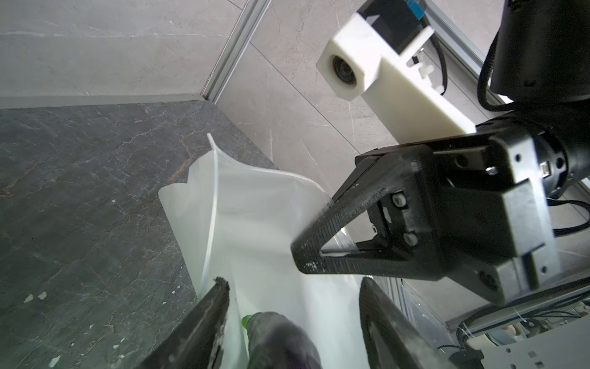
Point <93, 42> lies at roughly 31 centimetres from the camera.
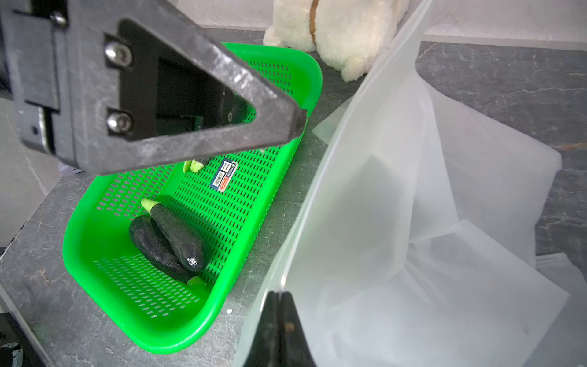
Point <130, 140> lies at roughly 8 centimetres from the camera.
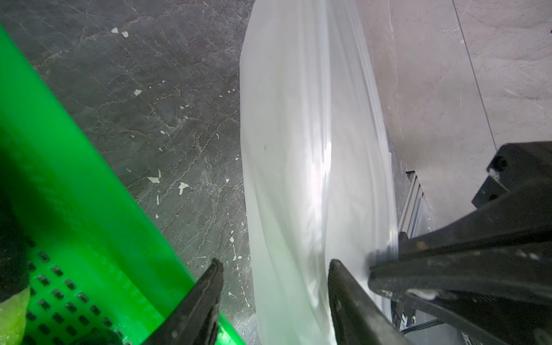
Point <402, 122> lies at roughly 56 centimetres from the camera.
